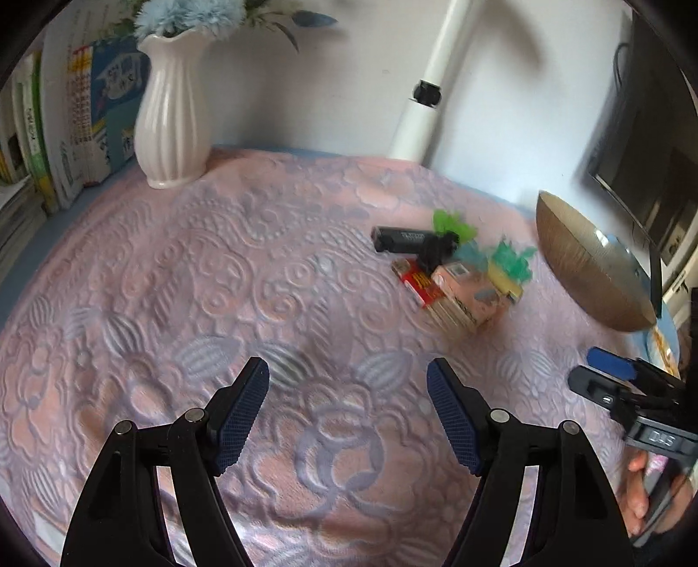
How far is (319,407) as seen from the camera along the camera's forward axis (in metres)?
0.120

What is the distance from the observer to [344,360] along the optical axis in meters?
0.142

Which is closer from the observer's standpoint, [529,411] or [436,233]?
[529,411]

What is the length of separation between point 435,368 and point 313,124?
0.374 metres

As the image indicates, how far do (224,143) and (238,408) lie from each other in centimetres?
41.0

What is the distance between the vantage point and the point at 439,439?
119mm

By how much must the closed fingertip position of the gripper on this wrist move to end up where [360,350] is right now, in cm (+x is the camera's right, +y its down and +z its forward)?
(0.8, -0.2, 1.7)

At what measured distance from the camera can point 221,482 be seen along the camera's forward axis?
8.4 cm

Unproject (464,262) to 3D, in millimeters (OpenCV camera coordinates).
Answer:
(94, -23, 198)

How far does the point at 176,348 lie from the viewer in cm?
11.9

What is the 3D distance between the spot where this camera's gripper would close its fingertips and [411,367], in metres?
0.042

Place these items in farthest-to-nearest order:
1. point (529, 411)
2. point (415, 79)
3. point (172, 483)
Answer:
point (415, 79) → point (529, 411) → point (172, 483)

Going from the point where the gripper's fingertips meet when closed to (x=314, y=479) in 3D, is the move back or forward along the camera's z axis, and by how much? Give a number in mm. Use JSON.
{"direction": "back", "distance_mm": 35}

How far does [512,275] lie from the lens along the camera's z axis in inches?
8.43

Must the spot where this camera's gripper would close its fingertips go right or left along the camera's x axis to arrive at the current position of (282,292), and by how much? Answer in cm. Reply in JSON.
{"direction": "left", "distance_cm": 3.9}

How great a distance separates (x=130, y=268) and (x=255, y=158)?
7.63 inches

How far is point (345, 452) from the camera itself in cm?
10.8

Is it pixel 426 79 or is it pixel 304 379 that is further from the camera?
pixel 426 79

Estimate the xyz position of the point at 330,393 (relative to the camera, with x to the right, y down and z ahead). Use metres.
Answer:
(-0.008, 0.051, 0.127)

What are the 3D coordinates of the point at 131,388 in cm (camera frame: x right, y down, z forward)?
(-10.7, 4.8, 9.5)

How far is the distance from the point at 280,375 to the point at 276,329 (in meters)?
0.027

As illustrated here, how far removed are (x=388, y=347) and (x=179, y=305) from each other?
0.415 feet

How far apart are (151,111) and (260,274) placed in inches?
7.65

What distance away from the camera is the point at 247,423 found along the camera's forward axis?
0.081 m

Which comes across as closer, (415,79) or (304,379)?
(304,379)

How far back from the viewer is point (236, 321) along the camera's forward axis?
140mm

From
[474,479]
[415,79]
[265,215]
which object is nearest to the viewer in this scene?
[474,479]
